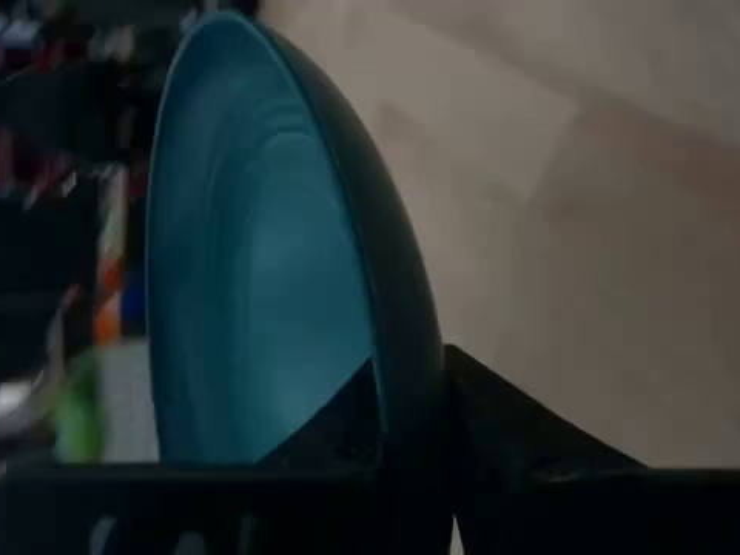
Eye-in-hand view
Operator: The spot at pixel <500, 369> is how far from the spot at pixel <299, 284>? [centimeters] Reply in plain English.
Robot: Roughly 8.3 cm in a straight line.
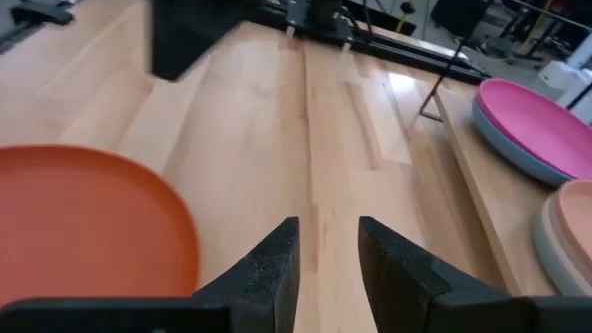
Operator: The spot at pixel <317, 102> is how far from the spot at pixel <36, 212>? [centimeters] Reply in plain English.
Robot: Roughly 32.8 cm in a straight line.
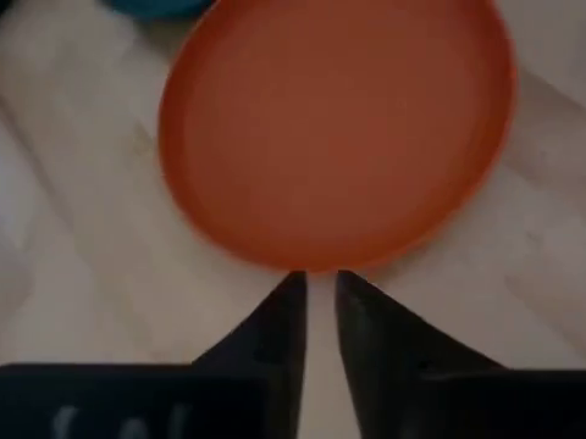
Operator: The spot at pixel <324, 50> is how far from the spot at pixel <148, 153>? [centimeters] Reply in plain English.
Robot: Roughly 13.2 cm in a straight line.
